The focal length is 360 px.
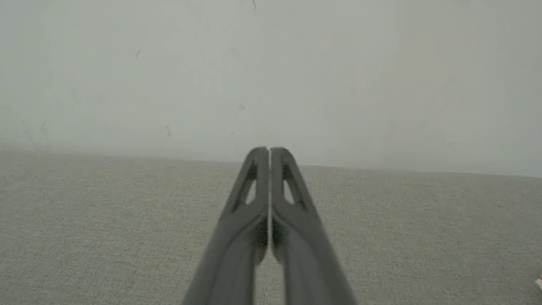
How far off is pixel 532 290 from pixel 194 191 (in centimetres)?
31.0

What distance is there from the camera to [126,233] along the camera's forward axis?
1.087 feet

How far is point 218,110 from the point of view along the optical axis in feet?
1.744

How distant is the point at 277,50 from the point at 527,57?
32.7cm

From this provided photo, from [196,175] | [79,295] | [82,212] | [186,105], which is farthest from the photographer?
[186,105]

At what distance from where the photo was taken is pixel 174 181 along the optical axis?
0.406 m

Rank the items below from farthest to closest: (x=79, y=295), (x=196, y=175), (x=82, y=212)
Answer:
(x=196, y=175) > (x=82, y=212) > (x=79, y=295)

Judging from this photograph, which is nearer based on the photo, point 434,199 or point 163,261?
point 163,261

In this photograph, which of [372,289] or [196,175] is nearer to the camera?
[372,289]

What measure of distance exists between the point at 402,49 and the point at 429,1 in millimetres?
67

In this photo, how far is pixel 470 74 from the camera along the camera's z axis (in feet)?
1.522

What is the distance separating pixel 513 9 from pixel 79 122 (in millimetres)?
645

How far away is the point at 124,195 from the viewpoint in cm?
38.3

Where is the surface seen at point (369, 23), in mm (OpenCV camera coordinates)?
(129, -167, 446)

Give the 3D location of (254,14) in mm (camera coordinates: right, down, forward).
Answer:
(-23, -183, 457)

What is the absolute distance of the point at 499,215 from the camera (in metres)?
0.357

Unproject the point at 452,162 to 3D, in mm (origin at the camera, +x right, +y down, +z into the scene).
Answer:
(270, 15, 531)

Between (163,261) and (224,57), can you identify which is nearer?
(163,261)

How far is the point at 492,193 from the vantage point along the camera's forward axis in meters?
0.392

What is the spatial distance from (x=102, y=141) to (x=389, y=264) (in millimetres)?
488

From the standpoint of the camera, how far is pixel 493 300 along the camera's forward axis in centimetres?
27.2

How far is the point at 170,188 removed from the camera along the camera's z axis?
0.395 metres

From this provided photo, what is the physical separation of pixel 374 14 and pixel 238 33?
181mm
